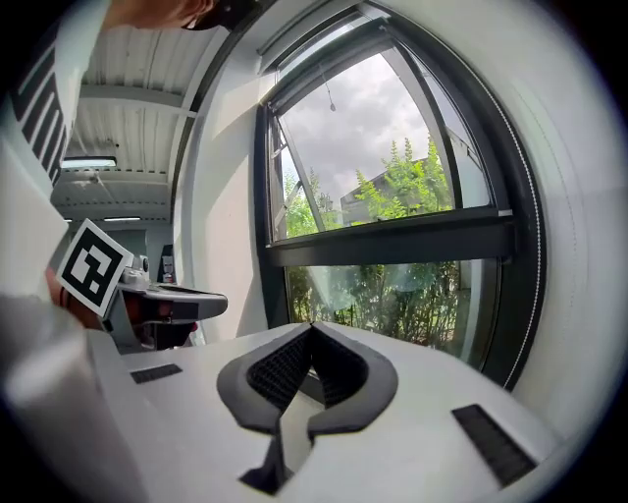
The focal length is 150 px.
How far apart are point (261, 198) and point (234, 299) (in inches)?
15.59

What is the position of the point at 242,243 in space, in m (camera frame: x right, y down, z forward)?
(-0.255, -0.021, 0.522)

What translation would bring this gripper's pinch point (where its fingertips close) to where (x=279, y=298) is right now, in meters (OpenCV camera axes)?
(-0.137, 0.163, 0.521)

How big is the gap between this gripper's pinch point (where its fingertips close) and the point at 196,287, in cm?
44.4

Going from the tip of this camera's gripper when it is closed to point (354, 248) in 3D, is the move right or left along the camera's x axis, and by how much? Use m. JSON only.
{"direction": "right", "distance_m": 0.114}

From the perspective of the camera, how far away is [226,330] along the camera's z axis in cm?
43.0

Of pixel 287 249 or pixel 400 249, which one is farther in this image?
pixel 287 249

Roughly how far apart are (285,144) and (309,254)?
625 millimetres

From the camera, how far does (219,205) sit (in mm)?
457

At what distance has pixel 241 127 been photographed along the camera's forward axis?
1.723ft

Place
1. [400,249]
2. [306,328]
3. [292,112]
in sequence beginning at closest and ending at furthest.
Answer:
[306,328], [400,249], [292,112]

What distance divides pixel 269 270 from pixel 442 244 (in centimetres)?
57.2

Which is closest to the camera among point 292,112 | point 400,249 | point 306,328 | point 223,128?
point 306,328

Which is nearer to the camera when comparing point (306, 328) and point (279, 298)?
point (306, 328)

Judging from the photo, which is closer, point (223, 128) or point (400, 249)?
point (400, 249)

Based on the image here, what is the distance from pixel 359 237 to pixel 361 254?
0.044 m

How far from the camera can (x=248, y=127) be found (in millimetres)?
553

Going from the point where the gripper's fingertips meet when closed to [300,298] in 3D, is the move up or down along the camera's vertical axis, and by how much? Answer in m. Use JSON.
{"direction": "down", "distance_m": 0.186}

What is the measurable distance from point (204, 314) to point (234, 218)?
1.479 ft

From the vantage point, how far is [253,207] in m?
0.568

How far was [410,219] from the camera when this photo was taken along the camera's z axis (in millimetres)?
271

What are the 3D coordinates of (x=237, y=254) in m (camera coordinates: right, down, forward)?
(-0.265, 0.022, 0.503)

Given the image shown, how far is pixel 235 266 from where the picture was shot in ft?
1.616

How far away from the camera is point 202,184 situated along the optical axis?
41.1cm

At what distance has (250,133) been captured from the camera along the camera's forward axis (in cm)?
56.3

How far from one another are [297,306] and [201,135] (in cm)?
83.6

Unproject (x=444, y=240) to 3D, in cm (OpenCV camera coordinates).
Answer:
(26.1, -1.7, 23.6)
